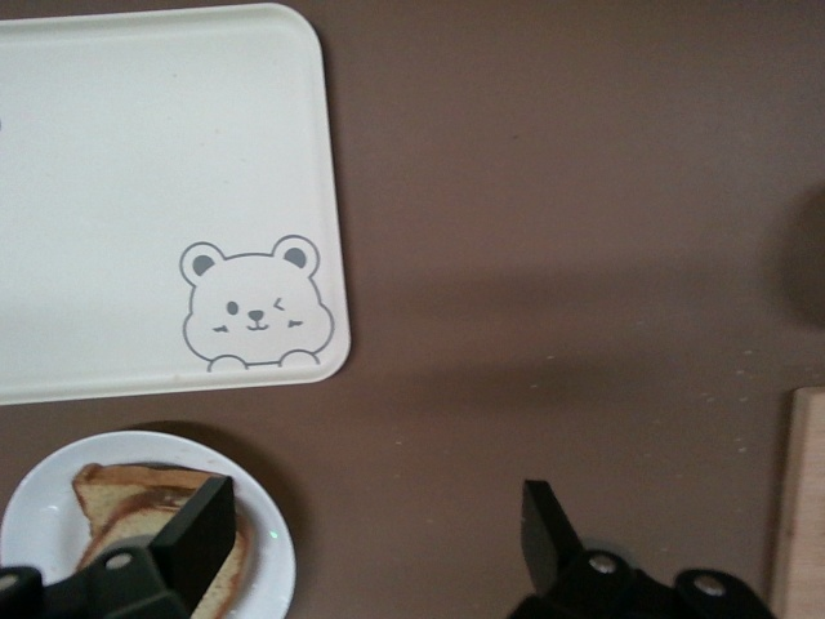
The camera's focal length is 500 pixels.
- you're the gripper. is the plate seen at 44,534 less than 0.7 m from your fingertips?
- yes
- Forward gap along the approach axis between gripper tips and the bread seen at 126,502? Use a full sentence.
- Measured along the approach axis, the fingertips are short of the bread seen at 126,502 by 0.201 m.
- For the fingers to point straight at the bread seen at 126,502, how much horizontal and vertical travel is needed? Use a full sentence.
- The horizontal and vertical correction to target the bread seen at 126,502 is 0.206 m left and 0.108 m down.
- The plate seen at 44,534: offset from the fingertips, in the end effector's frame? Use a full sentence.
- Using the gripper's own axes, the move from the fingertips to the plate seen at 44,534 is 0.281 m left, 0.142 m down and 0.215 m forward.
